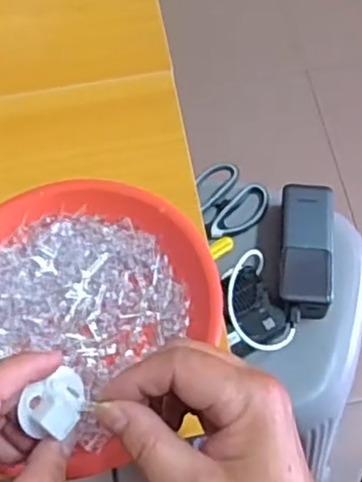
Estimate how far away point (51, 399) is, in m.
0.290
